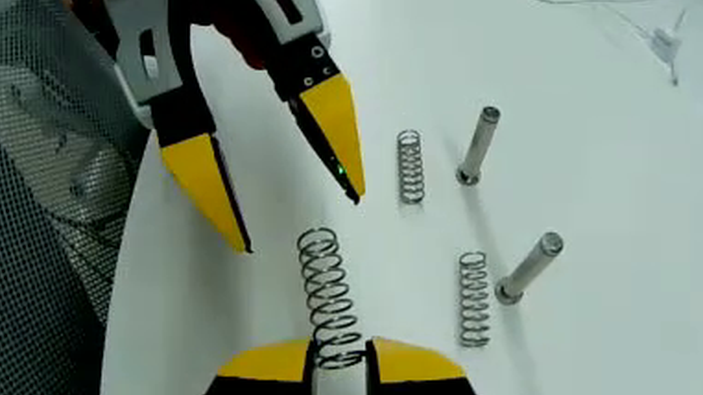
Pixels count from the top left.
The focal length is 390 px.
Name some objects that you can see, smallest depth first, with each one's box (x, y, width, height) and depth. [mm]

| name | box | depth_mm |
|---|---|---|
| metal bolt | [494, 231, 71, 74] | 188 |
| metal bolt | [456, 105, 44, 81] | 244 |

